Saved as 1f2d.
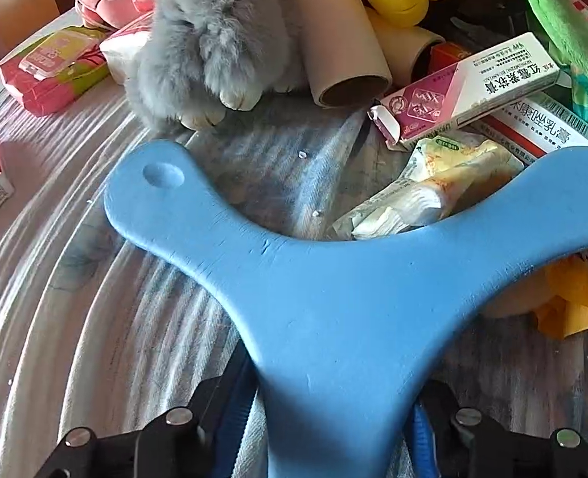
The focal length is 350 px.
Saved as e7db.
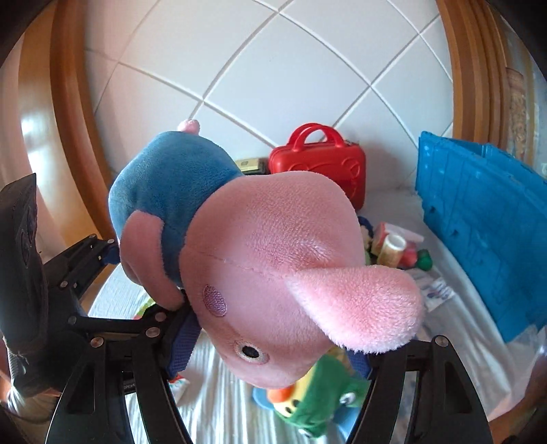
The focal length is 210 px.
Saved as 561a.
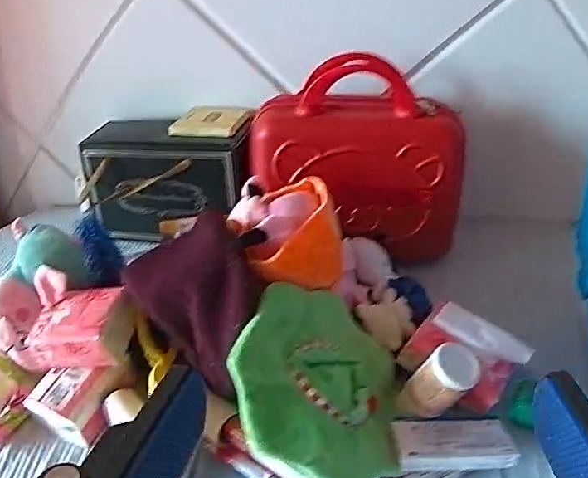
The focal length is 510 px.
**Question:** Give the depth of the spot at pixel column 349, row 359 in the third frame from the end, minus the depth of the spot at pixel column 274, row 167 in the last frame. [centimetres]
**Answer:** -56.7

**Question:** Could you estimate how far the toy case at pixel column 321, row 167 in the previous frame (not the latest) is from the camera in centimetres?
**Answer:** 54.3

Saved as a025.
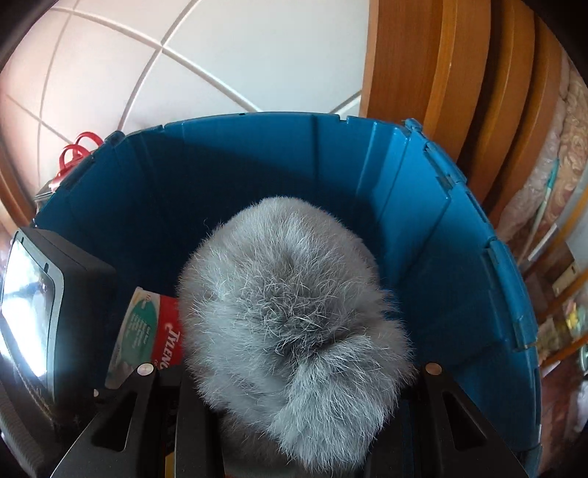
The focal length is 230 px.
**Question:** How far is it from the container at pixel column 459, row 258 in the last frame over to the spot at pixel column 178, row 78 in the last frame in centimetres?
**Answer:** 56.1

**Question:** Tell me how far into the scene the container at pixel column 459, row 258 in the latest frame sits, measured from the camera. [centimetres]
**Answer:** 11.5

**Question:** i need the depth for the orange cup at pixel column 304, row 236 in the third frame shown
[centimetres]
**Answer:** 48.8

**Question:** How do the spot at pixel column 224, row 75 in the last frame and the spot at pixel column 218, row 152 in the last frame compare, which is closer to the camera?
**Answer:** spot at pixel column 218, row 152 in the last frame

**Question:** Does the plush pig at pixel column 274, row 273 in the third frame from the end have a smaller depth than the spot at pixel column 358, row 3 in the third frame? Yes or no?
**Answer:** yes

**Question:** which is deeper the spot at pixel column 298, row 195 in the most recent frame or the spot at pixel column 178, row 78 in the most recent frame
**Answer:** spot at pixel column 178, row 78 in the most recent frame

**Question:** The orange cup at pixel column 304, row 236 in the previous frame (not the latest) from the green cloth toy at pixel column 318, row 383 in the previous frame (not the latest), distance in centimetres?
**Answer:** 14.0

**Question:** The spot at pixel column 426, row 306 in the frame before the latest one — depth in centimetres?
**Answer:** 56.9

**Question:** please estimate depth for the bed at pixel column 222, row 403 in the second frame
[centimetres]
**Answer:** 25.9

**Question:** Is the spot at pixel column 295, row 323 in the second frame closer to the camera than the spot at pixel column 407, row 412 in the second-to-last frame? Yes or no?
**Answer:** yes

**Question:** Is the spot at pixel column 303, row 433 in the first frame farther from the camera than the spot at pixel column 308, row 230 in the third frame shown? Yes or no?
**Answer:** no

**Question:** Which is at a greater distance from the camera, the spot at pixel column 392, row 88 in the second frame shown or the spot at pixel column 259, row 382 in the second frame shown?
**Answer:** spot at pixel column 392, row 88 in the second frame shown

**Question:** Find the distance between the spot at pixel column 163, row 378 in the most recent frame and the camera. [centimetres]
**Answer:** 6.9

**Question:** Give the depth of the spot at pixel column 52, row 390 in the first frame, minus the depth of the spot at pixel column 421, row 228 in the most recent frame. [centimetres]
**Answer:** -5.3

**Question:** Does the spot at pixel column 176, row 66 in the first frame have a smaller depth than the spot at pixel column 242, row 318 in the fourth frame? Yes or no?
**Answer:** no

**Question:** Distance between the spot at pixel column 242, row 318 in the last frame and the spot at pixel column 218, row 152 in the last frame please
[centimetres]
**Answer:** 24.7

